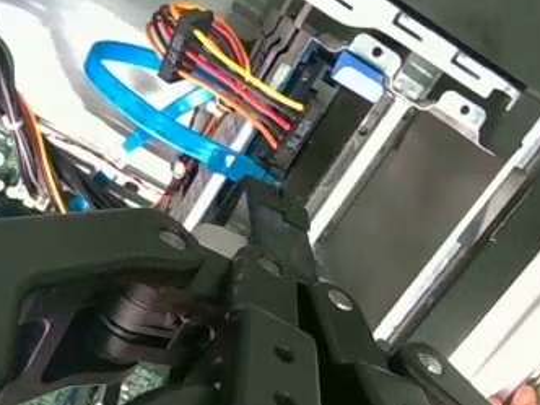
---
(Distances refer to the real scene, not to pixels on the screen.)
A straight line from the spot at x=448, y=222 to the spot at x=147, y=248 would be 7 inches long.
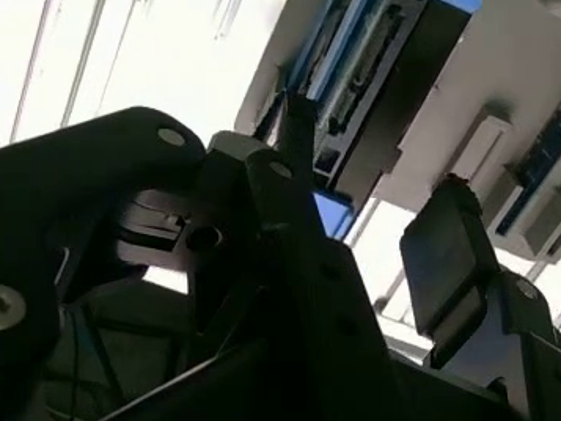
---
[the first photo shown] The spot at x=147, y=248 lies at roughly 4 inches from the camera.
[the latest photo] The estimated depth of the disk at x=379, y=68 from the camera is 7 inches.
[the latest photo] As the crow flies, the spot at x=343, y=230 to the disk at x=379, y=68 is 2 inches.
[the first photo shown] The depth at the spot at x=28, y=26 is 14 inches.
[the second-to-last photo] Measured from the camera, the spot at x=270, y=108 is 9 inches away.
